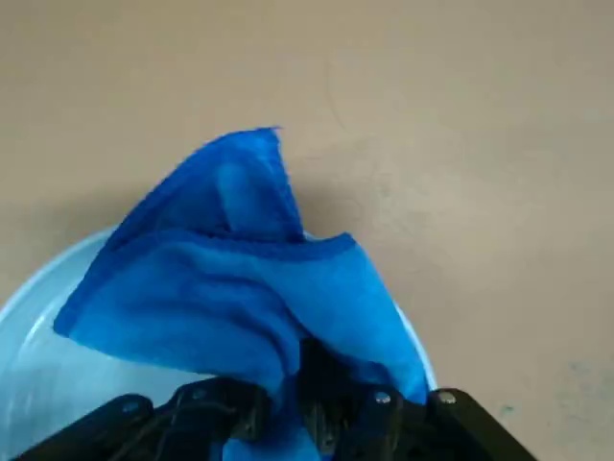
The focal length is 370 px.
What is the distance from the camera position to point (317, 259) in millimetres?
133

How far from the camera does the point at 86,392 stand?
167 millimetres

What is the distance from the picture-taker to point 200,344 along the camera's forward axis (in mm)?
131

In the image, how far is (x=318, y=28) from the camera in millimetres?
169

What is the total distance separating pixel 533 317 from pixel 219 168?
0.164 m

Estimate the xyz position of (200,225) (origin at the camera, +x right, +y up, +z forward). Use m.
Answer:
(-0.043, 0.004, 0.145)

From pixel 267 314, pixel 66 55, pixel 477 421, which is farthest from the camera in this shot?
pixel 66 55

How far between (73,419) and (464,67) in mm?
243

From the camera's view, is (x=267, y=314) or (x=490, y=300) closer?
(x=267, y=314)

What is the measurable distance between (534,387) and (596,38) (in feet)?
0.560

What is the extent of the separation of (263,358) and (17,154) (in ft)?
0.482

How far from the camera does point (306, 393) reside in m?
0.114

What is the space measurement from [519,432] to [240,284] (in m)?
0.161

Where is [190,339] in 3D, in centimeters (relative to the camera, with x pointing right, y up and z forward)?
(-4.3, -3.8, 13.3)

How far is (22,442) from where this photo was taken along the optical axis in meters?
0.161

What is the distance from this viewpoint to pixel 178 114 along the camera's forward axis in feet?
0.554

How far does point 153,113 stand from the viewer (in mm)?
168

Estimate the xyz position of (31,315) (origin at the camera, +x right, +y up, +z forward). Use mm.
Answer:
(-115, -34, 152)

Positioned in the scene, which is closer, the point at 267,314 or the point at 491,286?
the point at 267,314

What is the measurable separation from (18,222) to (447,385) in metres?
0.216

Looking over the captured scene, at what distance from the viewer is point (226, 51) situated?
6.62 inches

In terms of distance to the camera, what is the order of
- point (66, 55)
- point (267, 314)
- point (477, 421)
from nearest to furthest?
point (477, 421) < point (267, 314) < point (66, 55)

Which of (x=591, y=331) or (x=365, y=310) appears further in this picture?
(x=591, y=331)
